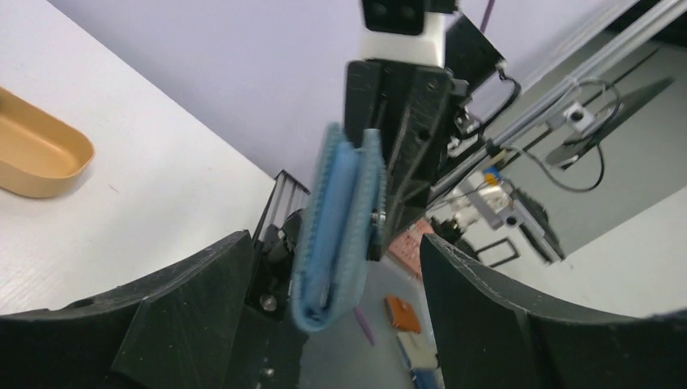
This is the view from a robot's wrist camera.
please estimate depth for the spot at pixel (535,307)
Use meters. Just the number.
0.07
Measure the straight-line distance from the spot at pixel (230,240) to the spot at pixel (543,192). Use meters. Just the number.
3.11
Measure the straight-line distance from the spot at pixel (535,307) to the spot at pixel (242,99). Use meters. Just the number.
0.78
